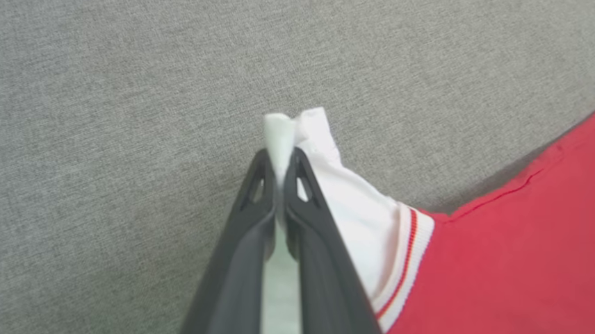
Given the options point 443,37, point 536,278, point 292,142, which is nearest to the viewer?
point 292,142

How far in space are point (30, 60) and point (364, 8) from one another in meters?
0.194

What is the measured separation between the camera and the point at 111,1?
6.64 inches

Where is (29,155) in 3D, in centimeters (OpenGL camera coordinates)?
(-11.8, 0.5, -13.8)

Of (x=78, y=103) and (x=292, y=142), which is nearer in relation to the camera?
(x=292, y=142)

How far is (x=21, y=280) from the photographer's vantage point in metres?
0.129

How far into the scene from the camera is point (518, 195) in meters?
0.212

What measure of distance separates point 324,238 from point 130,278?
10.7 centimetres

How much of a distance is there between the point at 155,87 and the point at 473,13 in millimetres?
228

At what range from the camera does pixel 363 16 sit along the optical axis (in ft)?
0.704

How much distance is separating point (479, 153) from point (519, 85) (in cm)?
6.9

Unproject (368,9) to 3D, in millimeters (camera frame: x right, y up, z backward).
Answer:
(47, 104, -218)

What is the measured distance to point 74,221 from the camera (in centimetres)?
13.9

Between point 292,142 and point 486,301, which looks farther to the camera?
point 486,301

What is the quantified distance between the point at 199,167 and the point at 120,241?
0.154 feet

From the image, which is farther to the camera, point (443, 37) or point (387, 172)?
point (443, 37)

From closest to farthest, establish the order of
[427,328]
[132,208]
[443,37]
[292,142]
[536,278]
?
[292,142] < [132,208] < [427,328] < [536,278] < [443,37]

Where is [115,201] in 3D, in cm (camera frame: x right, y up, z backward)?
(-8.0, -1.5, -14.5)

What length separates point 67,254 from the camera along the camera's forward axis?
13.6 cm

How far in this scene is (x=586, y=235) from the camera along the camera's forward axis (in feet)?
0.740

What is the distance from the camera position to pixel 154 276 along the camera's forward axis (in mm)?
144

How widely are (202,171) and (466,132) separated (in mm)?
160

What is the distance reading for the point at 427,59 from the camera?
0.721ft
